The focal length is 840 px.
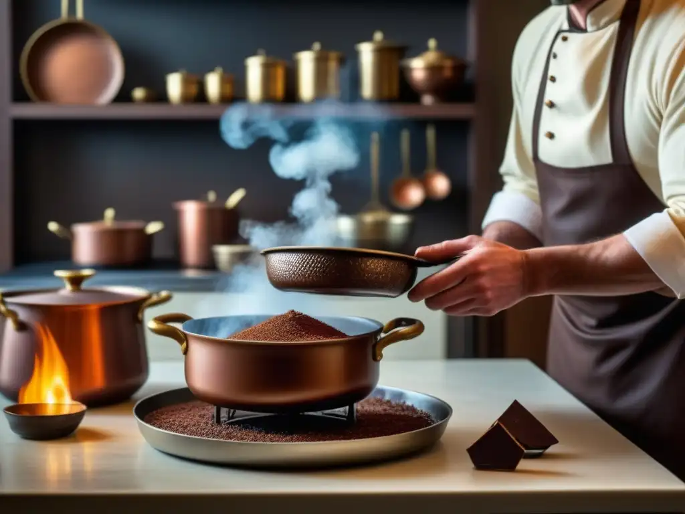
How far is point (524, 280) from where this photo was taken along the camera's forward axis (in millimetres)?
1339

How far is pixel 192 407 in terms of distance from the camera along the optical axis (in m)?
1.25

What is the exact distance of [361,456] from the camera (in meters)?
1.01

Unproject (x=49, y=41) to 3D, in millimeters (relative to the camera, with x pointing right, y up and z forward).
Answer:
(-1157, 851, 3324)

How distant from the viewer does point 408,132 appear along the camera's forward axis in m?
3.49

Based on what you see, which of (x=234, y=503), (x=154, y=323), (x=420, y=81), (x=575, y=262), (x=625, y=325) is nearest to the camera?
(x=234, y=503)

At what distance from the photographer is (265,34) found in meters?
3.48

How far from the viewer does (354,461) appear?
1012mm

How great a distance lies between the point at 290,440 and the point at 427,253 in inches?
12.9

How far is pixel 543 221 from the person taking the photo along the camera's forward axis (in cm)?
192

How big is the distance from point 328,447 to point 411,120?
2.63 m

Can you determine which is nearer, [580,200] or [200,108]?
[580,200]

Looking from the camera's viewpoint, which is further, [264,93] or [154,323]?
[264,93]

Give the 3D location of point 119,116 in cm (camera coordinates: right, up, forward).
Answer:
(-85, 53, 321)

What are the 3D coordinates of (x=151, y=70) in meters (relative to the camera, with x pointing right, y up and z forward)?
(-0.79, 0.77, 3.49)

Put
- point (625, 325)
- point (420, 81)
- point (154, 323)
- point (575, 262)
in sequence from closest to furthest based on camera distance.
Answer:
point (154, 323), point (575, 262), point (625, 325), point (420, 81)

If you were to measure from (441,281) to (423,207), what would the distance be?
230 centimetres

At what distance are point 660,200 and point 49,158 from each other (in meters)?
2.64

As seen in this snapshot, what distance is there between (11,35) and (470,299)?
105 inches

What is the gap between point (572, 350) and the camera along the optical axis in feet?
5.90

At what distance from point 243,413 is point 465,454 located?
337 millimetres

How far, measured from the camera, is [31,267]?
130 inches
